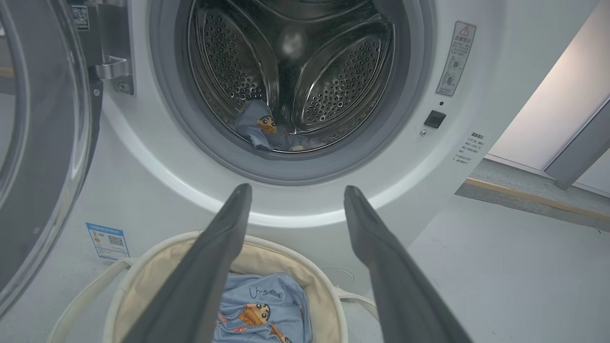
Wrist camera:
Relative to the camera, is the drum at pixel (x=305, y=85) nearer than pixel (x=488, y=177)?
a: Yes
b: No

a

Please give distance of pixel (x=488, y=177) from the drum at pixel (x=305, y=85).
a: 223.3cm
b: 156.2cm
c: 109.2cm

c

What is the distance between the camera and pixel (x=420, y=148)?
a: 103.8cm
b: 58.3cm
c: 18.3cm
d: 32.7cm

d

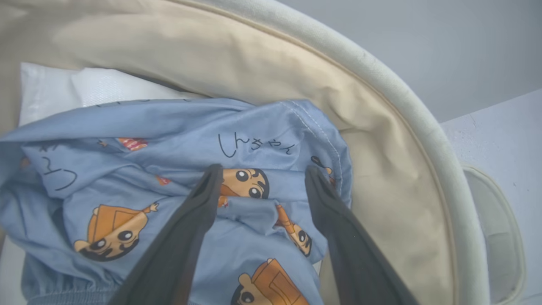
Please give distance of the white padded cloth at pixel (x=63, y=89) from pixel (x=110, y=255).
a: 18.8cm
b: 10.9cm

b

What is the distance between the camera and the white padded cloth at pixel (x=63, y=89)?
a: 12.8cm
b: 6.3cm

a

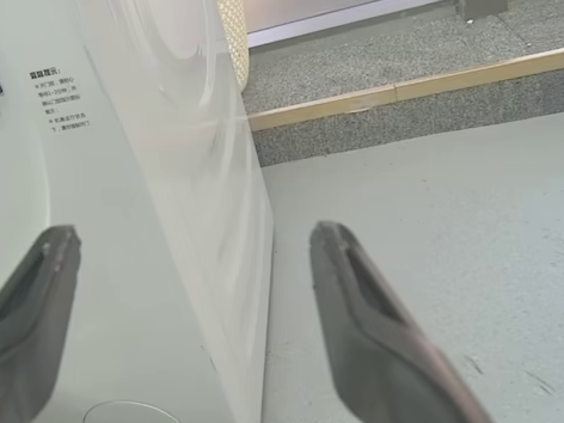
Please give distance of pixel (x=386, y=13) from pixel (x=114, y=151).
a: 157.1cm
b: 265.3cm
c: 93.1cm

c

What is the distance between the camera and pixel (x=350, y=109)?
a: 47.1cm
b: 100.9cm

b

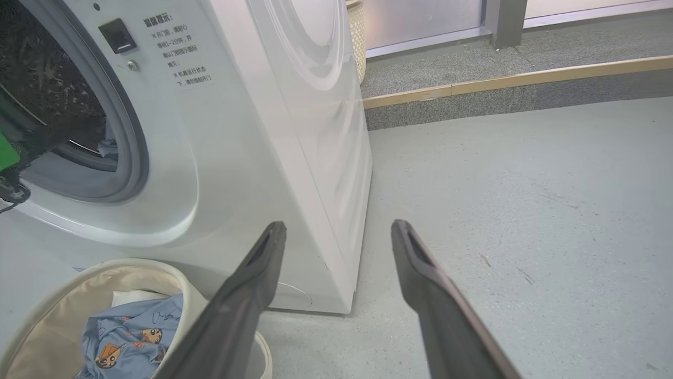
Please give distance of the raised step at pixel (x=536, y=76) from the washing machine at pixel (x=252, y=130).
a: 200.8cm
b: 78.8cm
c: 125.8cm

b

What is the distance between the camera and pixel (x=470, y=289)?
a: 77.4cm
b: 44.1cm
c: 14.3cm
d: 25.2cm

b

